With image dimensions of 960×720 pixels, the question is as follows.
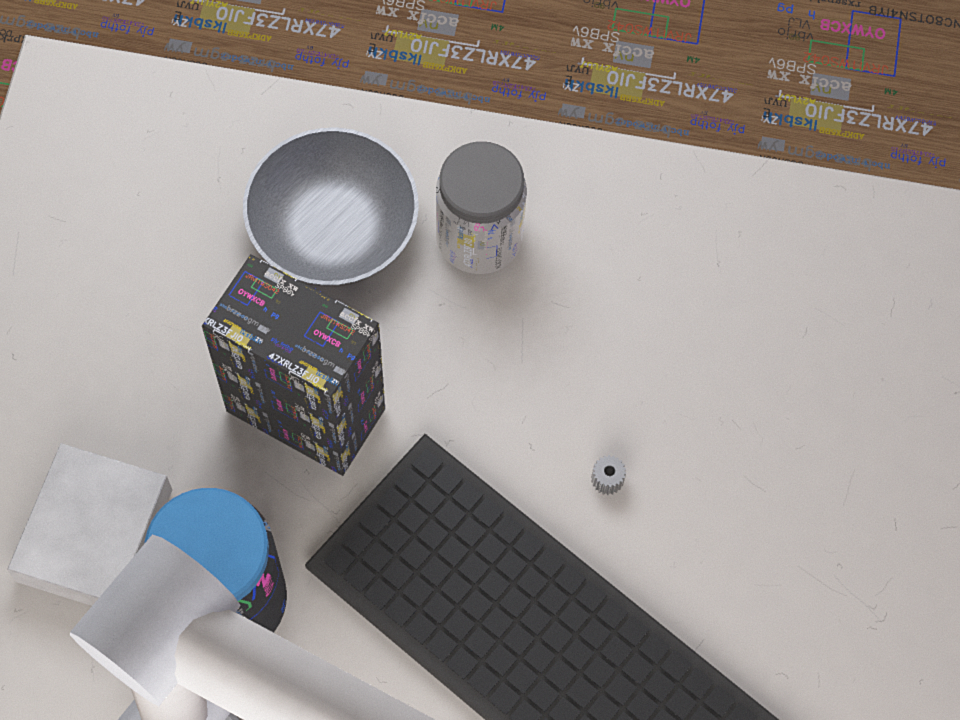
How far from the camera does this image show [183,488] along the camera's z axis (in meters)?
1.394

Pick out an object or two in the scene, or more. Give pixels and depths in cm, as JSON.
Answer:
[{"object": "box", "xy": [86, 524], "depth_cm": 134.8}, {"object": "bowl", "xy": [330, 206], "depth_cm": 147.8}]

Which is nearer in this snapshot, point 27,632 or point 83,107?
point 27,632

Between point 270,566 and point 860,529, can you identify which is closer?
point 270,566

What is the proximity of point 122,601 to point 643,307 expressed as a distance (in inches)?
26.97

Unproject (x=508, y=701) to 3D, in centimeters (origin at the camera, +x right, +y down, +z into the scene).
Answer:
(2.0, 23.5, 132.3)

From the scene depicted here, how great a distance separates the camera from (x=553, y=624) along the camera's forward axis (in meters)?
1.344

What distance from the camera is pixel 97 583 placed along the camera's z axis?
133.2 cm

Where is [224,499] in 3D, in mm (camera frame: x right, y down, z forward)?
(-166, 91, 1252)

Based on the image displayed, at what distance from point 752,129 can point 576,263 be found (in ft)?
2.734

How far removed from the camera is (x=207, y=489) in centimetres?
125.4

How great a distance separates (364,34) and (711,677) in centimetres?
116.0

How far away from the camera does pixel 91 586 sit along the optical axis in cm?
133.1

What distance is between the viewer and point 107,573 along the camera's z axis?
4.381 ft

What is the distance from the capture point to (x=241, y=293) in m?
1.276

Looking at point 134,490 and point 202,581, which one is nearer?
point 202,581

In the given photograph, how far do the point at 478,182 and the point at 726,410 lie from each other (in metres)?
0.251

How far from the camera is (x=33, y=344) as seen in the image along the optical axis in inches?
56.47
